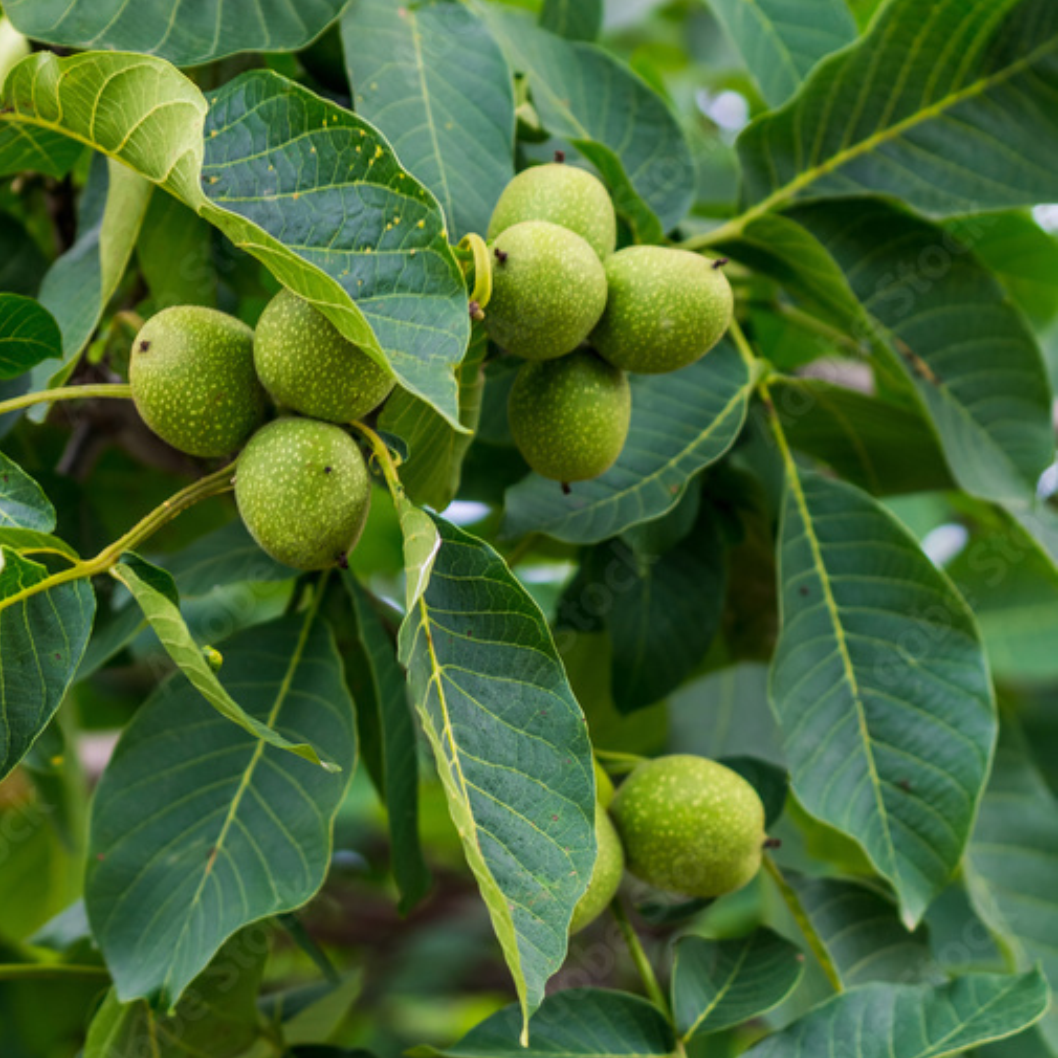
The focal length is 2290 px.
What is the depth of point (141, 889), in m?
0.690
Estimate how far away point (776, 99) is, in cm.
80.3
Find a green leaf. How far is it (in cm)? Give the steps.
Pixel: (499, 742)
Edge pixels: (445, 520), (541, 998)
Apparent size = sqrt((541 - 445)^2 + (998 - 520)^2) = 488 px
Physical size ≈ 13.1 cm
Distance = focal length * physical size / apparent size = 2290 * 13.1 / 488 = 61.5 cm
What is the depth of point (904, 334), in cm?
78.5
